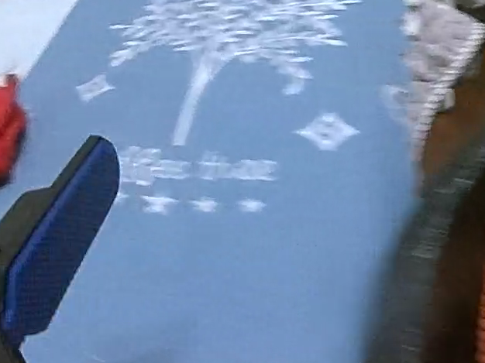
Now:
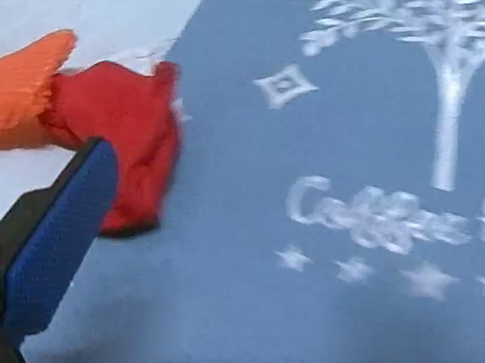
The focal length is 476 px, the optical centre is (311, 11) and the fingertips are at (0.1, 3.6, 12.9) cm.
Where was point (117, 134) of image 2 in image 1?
out of view
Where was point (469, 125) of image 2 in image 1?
[208, 102]
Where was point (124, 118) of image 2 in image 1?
out of view
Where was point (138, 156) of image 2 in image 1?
out of view
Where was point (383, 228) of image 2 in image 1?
[136, 170]
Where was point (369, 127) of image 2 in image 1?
[141, 109]
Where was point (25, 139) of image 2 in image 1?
out of view
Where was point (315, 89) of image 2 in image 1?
[112, 88]
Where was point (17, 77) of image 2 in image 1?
out of view
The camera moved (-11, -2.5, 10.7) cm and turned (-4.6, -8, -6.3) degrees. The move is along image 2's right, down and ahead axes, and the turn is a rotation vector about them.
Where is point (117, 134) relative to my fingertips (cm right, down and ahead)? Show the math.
In image 1: out of view, so can't triangulate
Estimated depth ≈ 20.5 cm
Right of the camera ≈ -9.1 cm
Down from the camera ≈ 5.8 cm
Offset = (right, down, depth) - fingertips = (-9.1, 5.8, 20.5) - (0.1, 3.6, 12.9) = (-9.2, 2.2, 7.6) cm
Would closing now pinch that exact spot? no
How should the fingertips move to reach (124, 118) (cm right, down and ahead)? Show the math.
In image 1: out of view, so can't triangulate
Estimated depth ≈ 21.3 cm
Right of the camera ≈ -9.0 cm
Down from the camera ≈ 5.1 cm
Offset = (right, down, depth) - fingertips = (-9.0, 5.1, 21.3) - (0.1, 3.6, 12.9) = (-9.1, 1.5, 8.4) cm
Would closing now pinch that exact spot? no
